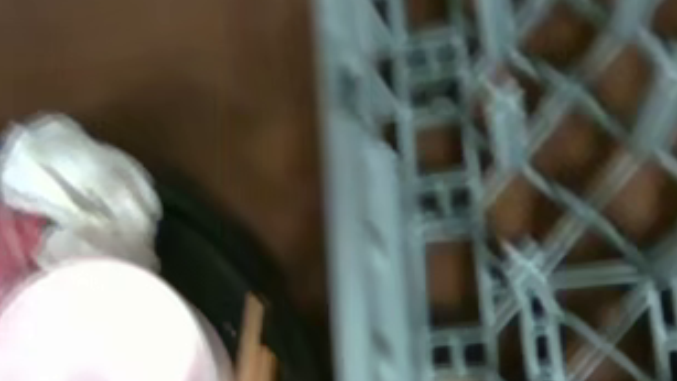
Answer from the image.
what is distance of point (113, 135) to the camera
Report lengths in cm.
Approximately 38.4 centimeters.
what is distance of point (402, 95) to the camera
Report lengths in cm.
Approximately 32.4 centimeters.
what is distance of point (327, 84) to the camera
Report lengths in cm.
Approximately 24.4 centimeters.
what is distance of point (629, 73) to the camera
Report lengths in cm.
Approximately 30.4 centimeters.
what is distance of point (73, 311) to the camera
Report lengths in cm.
Approximately 33.0 centimeters.
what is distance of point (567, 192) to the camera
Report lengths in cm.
Approximately 29.5 centimeters.
